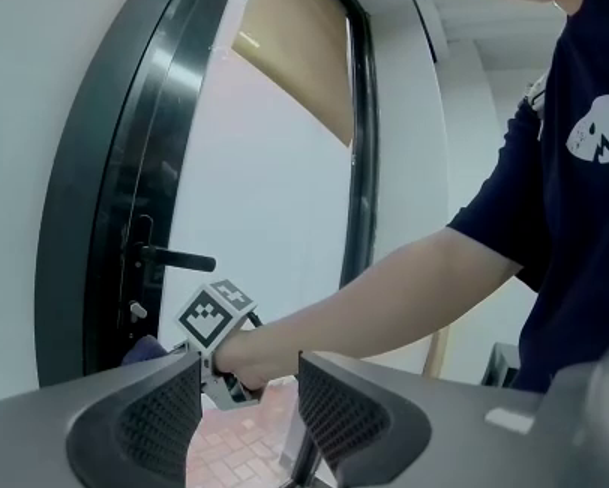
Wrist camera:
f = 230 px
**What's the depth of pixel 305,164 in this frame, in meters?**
Approx. 0.627 meters.

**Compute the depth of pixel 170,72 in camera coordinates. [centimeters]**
Approx. 27.0 centimeters.

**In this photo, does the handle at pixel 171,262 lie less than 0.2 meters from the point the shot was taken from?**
Nope.

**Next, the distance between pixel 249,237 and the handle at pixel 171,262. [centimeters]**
Approx. 21.9 centimeters.

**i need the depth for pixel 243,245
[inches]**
Approx. 18.6 inches.

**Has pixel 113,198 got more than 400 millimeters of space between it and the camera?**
Nope.

